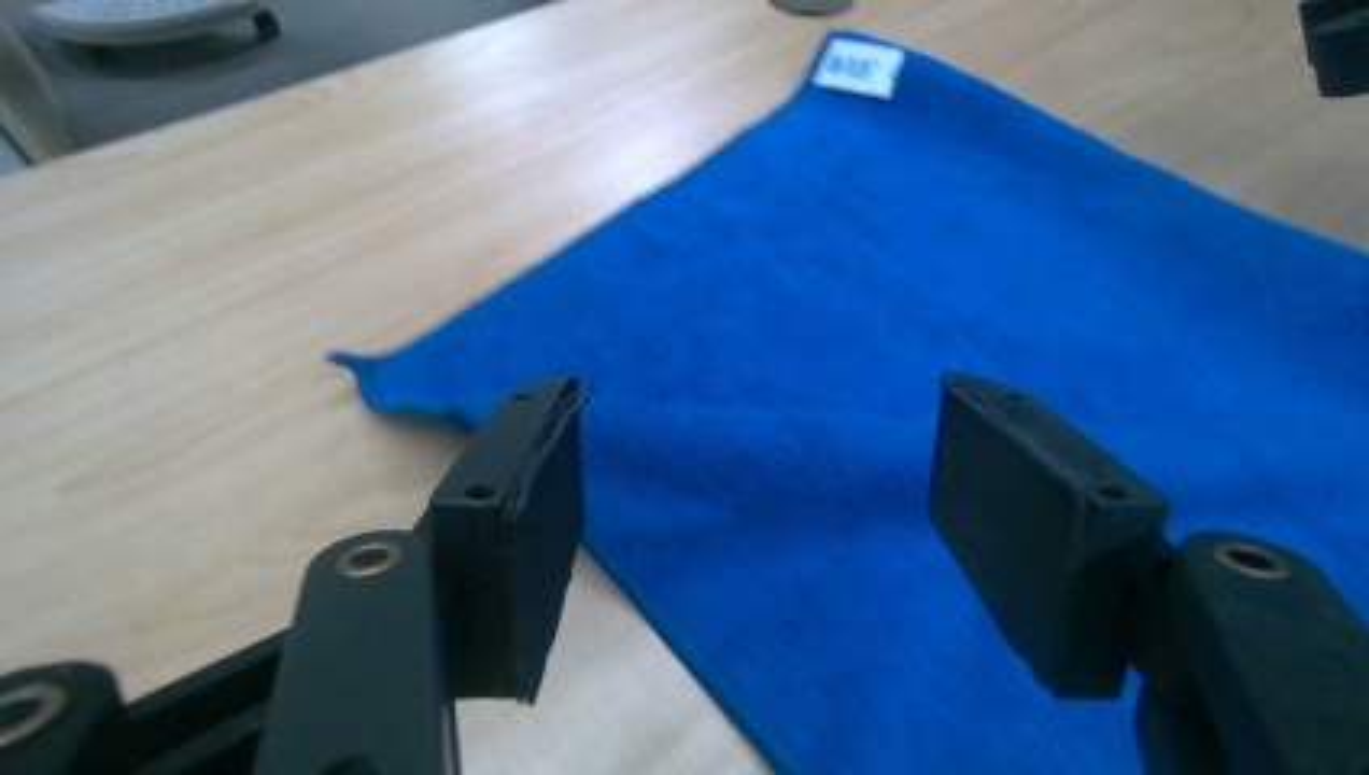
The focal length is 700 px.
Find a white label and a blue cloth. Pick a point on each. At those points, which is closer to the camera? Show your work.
White label: at (857, 69), depth ≈ 31.5 cm
Blue cloth: at (908, 237), depth ≈ 26.0 cm
Depths: 26.0 < 31.5
Closer: blue cloth
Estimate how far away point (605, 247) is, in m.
0.259
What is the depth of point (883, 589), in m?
0.177
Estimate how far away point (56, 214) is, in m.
0.273
